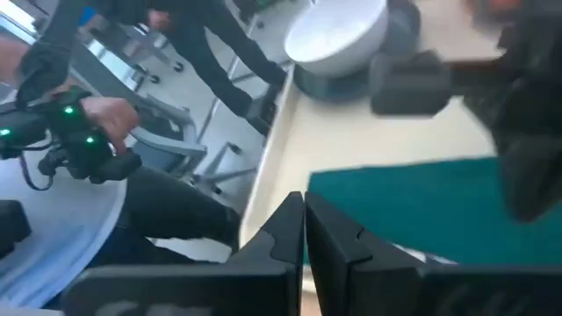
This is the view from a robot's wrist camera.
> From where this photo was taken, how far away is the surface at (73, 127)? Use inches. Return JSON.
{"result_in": 14.3}
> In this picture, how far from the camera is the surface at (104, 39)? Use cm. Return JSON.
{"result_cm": 269.3}
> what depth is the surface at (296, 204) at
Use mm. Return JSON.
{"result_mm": 91}
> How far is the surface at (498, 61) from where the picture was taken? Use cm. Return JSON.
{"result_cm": 13.4}
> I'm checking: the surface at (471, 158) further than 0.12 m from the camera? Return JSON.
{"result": true}
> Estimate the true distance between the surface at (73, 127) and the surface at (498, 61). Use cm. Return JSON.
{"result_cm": 43.3}
